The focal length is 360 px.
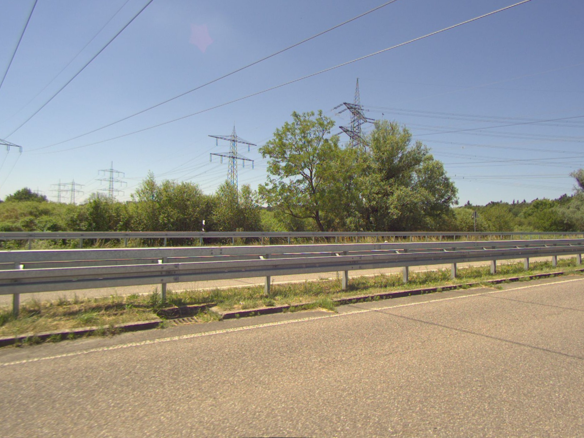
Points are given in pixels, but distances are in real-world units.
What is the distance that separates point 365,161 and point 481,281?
3163 centimetres

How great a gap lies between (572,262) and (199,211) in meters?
24.7

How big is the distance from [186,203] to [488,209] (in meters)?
47.7

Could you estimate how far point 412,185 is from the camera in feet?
146

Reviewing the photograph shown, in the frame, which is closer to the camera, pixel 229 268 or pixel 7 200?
pixel 229 268

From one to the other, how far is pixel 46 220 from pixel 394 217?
3239 centimetres

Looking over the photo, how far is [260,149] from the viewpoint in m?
33.9

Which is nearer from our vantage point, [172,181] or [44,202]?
[172,181]

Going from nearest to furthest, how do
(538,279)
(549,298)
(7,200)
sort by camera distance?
(549,298) → (538,279) → (7,200)

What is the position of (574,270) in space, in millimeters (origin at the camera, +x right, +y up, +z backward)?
(8974, -1573, -11753)

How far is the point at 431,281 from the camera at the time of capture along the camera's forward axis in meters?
8.58

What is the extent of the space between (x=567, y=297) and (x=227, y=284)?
697 centimetres

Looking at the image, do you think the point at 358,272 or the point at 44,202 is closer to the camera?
the point at 358,272

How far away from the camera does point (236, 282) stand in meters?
8.59

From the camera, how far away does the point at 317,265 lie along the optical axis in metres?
7.30

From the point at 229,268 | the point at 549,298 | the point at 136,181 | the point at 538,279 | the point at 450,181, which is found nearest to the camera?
the point at 229,268

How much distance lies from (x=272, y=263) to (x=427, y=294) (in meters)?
3.40

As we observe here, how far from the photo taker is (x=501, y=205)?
56.6 m

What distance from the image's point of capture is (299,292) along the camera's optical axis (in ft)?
23.3

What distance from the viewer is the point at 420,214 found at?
4224 cm

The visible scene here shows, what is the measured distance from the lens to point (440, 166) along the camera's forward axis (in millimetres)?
41494

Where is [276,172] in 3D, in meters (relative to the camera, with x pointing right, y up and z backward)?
(-1.56, 4.53, -36.60)

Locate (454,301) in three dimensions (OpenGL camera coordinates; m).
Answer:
(3.07, -1.49, -6.89)
